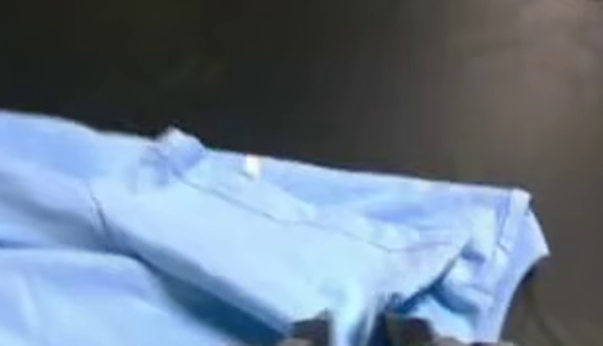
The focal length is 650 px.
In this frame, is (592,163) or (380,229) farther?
(592,163)

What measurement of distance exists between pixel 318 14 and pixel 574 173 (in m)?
0.220

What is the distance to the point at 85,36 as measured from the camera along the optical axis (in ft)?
1.430

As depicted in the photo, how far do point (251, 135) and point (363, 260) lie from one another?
12.0cm

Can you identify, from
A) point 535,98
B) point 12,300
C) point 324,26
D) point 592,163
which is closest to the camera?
point 12,300

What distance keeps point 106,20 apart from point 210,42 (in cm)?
7.7

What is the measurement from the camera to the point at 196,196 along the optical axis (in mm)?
299

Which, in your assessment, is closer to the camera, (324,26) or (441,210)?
(441,210)

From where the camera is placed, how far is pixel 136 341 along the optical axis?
26.4 centimetres

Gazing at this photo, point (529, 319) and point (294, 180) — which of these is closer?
point (529, 319)

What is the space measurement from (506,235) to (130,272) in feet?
0.551

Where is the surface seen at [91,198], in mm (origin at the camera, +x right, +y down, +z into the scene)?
(-92, 11, 285)

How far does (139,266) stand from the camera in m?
0.280

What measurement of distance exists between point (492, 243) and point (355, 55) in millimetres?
194

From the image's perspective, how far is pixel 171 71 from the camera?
1.343ft

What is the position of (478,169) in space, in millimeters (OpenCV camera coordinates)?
(99, -2, 354)

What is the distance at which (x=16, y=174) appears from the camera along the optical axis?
294 millimetres

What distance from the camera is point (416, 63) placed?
1.427 ft

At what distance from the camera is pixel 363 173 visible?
13.65 inches

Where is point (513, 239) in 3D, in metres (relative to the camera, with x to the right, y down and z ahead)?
(0.097, 0.030, 0.290)

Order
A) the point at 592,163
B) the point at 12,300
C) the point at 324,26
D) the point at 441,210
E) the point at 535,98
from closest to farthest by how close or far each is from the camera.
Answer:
the point at 12,300 < the point at 441,210 < the point at 592,163 < the point at 535,98 < the point at 324,26

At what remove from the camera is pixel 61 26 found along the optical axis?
44.3 cm

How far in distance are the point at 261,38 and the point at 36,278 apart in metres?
0.236
